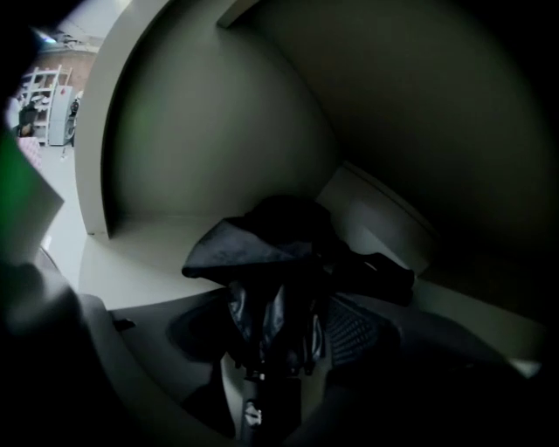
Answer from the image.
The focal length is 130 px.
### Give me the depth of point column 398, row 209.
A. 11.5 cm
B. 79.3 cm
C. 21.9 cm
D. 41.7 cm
C

